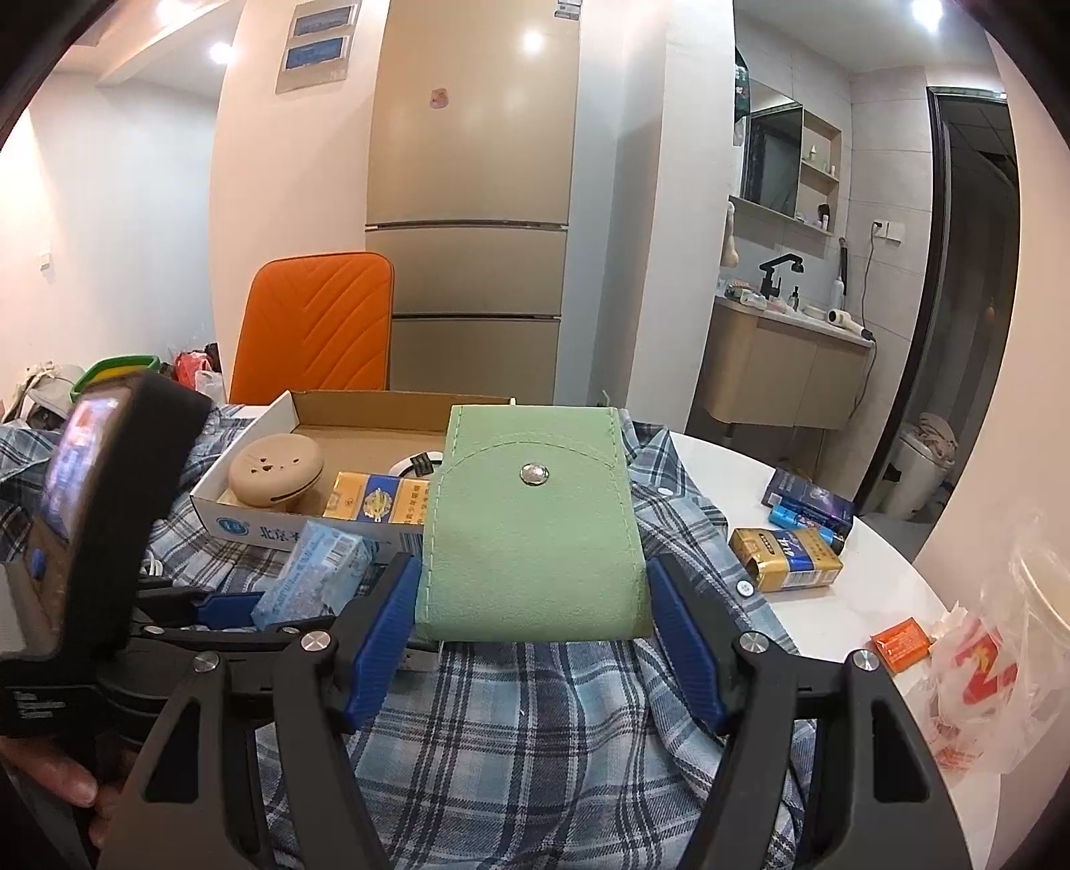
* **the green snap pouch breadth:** 6.7 centimeters
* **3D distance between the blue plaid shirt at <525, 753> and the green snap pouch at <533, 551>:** 11.4 centimeters
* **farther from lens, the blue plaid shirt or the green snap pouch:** the blue plaid shirt
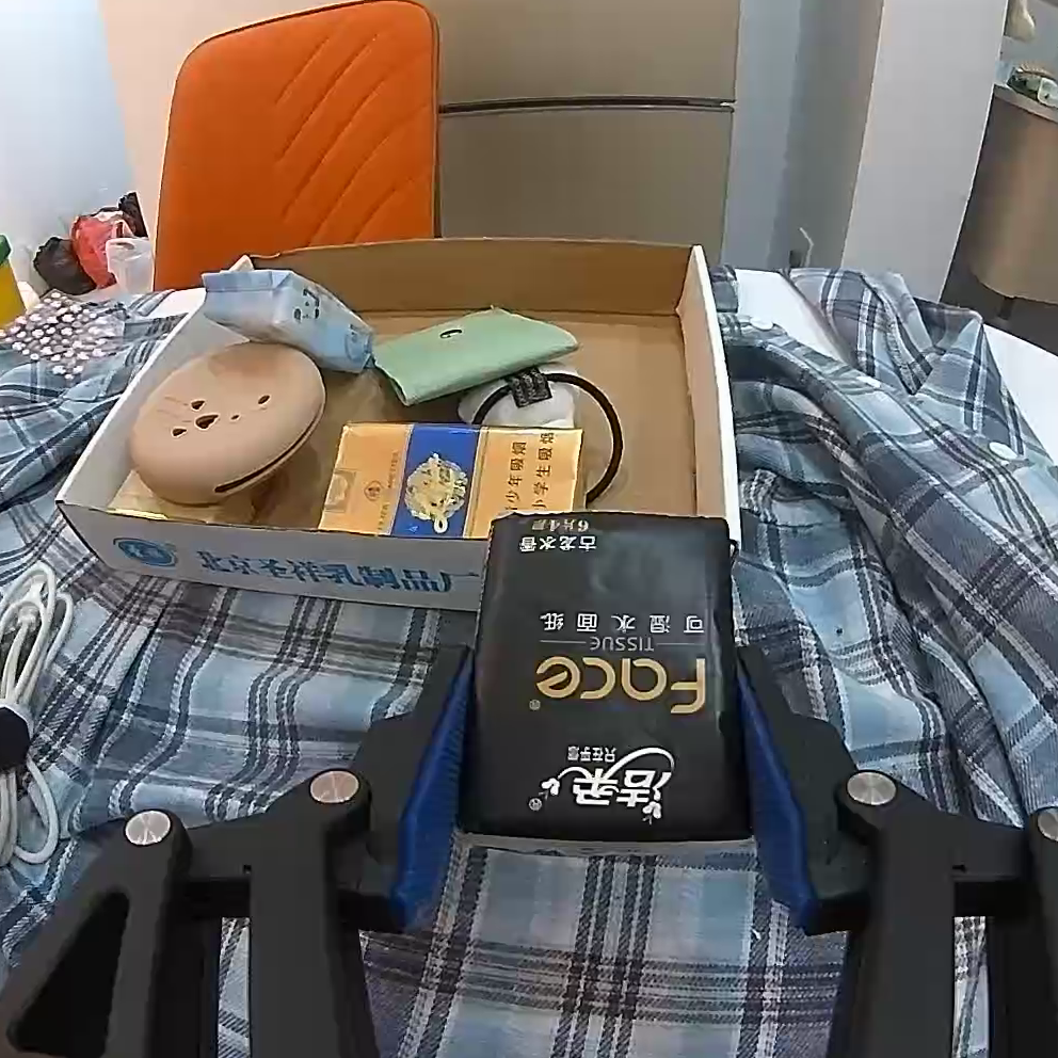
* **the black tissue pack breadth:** 4.4 centimeters
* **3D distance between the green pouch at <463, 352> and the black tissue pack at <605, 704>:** 18.2 centimeters
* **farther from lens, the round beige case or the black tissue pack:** the round beige case
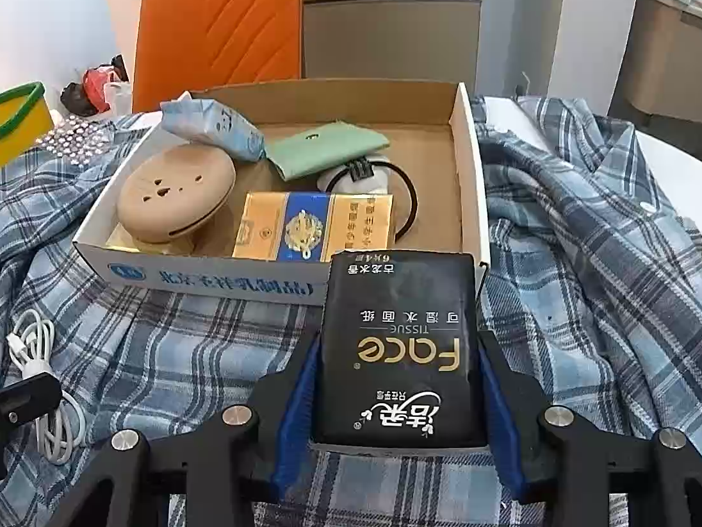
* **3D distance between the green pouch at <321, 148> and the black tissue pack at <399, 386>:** 18.3 centimeters
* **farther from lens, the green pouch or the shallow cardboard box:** the shallow cardboard box
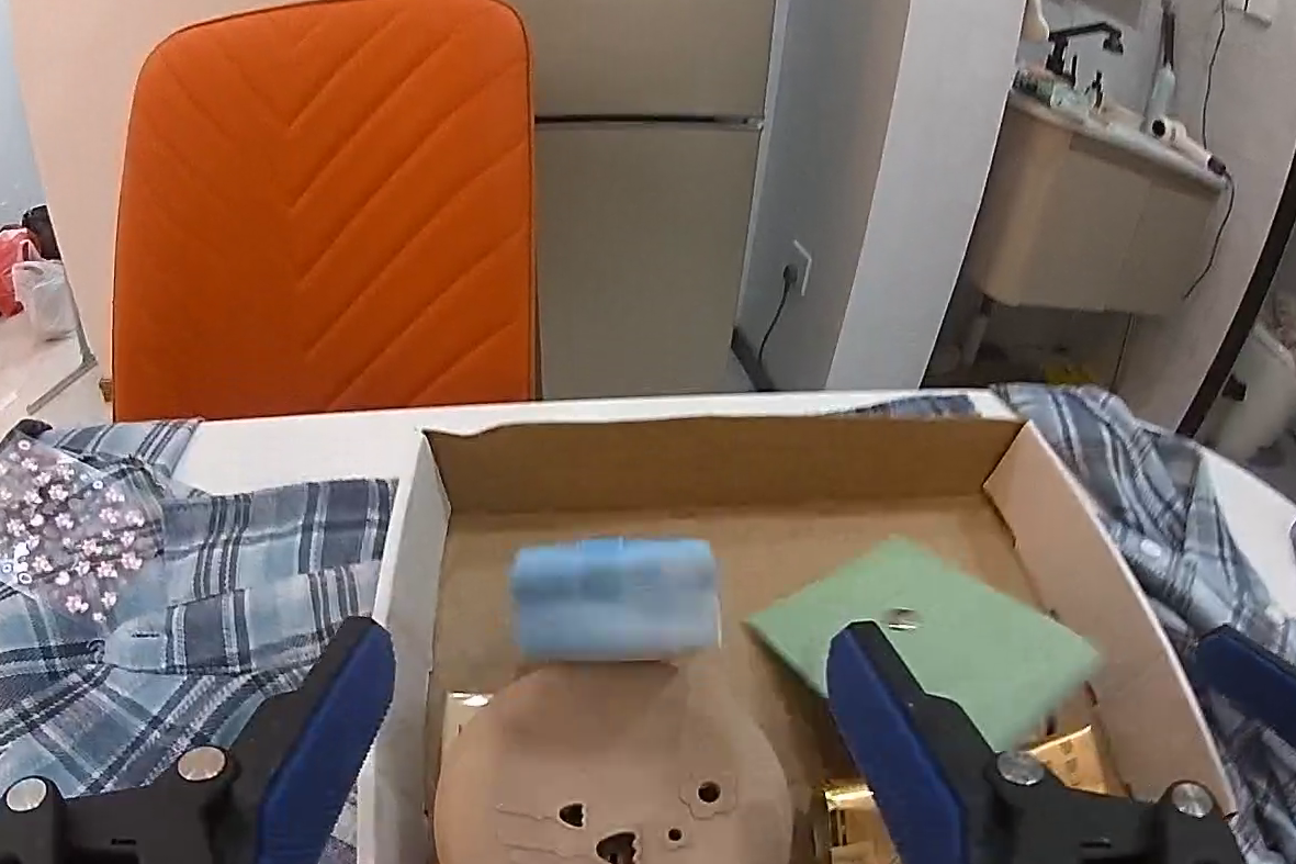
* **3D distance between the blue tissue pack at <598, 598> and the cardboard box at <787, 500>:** 13.2 centimeters
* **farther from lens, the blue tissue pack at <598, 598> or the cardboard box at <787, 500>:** the cardboard box
